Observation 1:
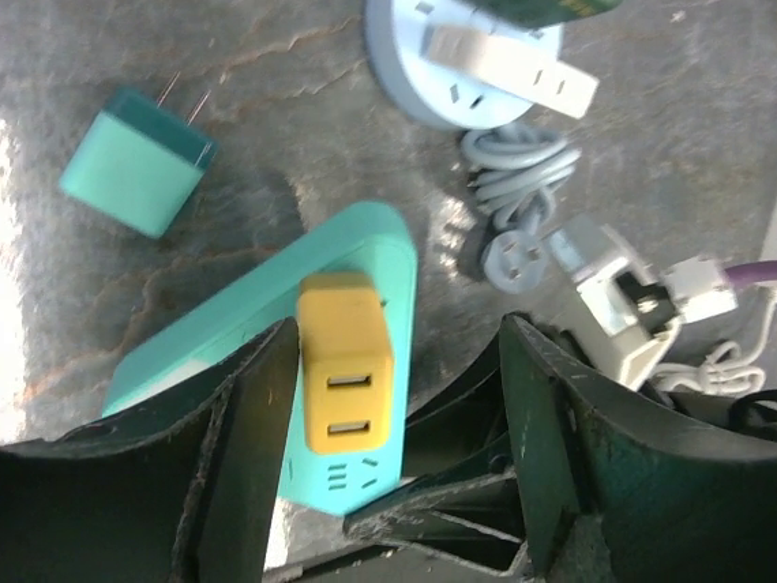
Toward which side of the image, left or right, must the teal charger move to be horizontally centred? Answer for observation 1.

Right

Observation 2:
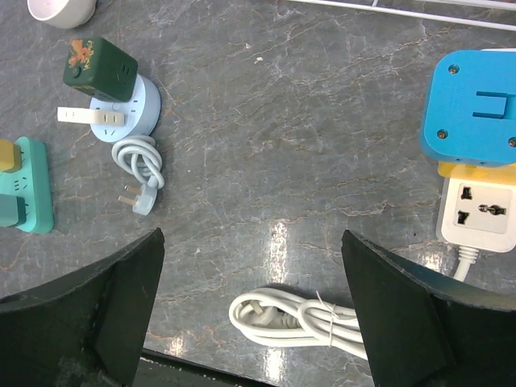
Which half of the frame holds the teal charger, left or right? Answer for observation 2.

Right

